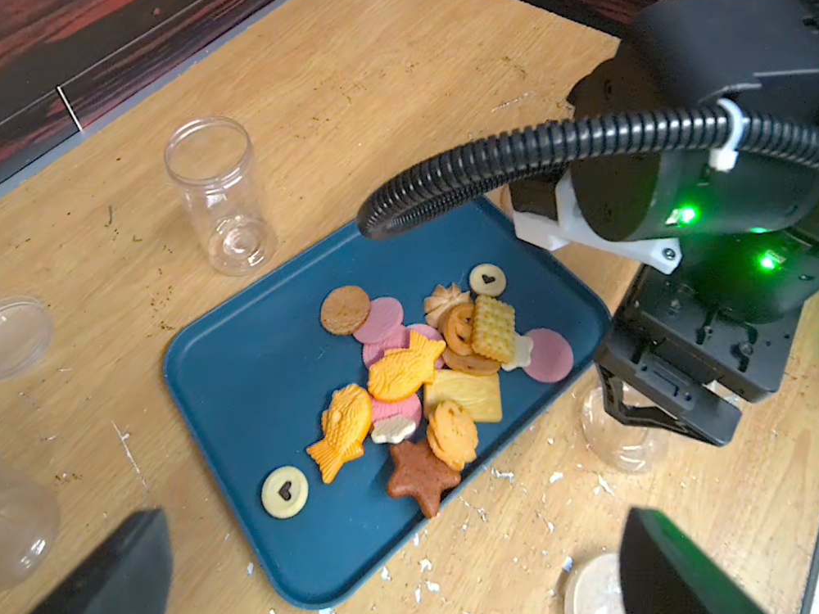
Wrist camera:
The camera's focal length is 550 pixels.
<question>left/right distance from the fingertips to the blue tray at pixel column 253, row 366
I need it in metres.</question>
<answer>Maybe 0.101 m to the left.</answer>
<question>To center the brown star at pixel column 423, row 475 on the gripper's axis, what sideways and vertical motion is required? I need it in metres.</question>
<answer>Move 0.025 m to the right and 0.211 m down.</answer>
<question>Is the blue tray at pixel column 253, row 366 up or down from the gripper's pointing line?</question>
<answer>In the end effector's frame, pointing straight at the blue tray at pixel column 253, row 366 requires the gripper to move down.</answer>
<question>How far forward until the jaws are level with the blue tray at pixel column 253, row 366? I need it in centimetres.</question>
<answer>About 27.4 cm, forward only.</answer>
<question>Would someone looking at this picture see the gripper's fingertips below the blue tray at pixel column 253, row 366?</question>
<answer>Yes.</answer>
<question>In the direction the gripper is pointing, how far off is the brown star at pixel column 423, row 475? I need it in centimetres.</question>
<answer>19.1 cm from the fingertips.</answer>
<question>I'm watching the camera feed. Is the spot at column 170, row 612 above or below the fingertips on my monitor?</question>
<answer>The spot at column 170, row 612 appears below the fingertips in the photo.</answer>
